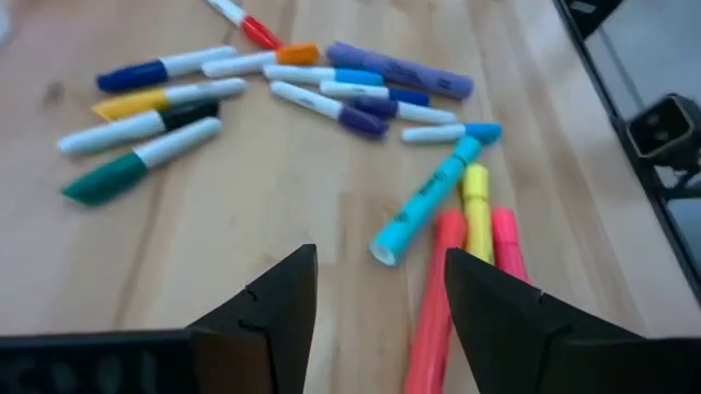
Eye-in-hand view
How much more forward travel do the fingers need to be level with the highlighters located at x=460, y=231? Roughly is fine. About 4 in along the axis.
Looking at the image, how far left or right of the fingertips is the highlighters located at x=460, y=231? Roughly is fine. Something like 2 in right.
